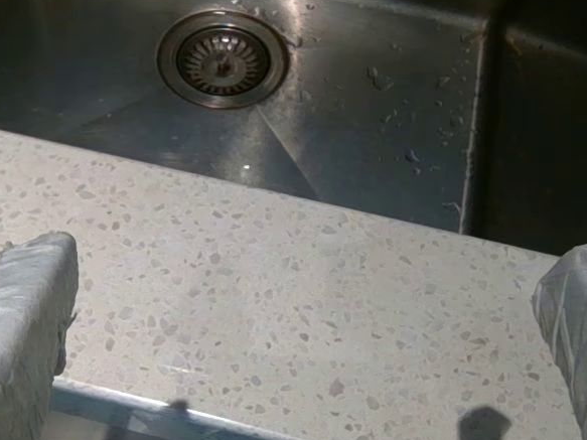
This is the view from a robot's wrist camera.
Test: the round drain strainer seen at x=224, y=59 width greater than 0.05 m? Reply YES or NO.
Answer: YES.
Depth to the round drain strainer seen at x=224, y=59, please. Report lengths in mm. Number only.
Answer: 582
